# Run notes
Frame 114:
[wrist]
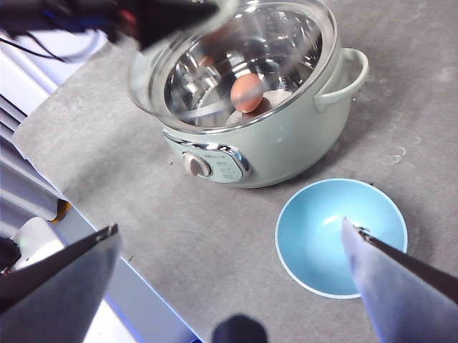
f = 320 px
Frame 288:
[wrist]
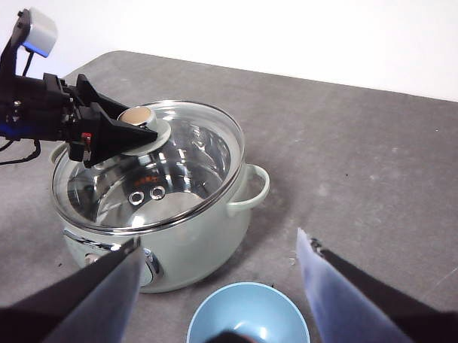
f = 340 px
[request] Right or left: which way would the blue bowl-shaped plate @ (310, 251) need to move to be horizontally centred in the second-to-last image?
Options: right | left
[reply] left
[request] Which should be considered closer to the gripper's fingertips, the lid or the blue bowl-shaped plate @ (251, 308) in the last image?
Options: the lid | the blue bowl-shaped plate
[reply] the blue bowl-shaped plate
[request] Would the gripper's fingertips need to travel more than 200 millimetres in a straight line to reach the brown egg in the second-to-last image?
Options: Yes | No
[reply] Yes
